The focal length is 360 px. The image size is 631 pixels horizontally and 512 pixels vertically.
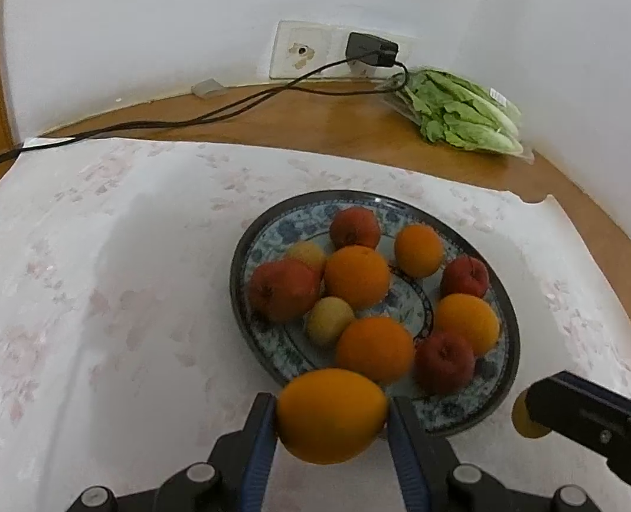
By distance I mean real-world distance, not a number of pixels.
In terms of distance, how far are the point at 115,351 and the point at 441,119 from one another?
1.481 feet

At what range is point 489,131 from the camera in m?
0.428

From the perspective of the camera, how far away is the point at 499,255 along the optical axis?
11.06 inches

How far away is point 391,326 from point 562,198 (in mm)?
461

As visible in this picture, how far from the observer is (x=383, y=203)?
259 mm

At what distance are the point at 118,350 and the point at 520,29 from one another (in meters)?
0.766

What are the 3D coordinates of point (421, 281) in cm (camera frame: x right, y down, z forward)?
(6.9, 1.6, 22.9)

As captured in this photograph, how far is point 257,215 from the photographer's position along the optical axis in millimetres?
246

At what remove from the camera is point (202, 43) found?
14.38 inches

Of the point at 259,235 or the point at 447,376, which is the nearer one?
the point at 447,376

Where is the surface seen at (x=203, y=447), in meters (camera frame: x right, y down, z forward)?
(-0.049, 0.080, 0.134)

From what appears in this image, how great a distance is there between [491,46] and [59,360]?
0.788 m

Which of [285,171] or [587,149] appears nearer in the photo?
[285,171]

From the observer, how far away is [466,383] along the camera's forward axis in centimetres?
16.0

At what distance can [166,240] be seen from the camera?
21.4cm

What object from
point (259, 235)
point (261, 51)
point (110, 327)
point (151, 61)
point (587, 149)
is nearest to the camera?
point (110, 327)

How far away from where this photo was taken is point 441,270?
0.791 ft

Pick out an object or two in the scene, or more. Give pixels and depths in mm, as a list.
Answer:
- bare wooden table [286,115]: 390 mm
- plate [463,416]: 153 mm
- white flowered tablecloth [50,322]: 156 mm
- charger [372,51]: 428 mm
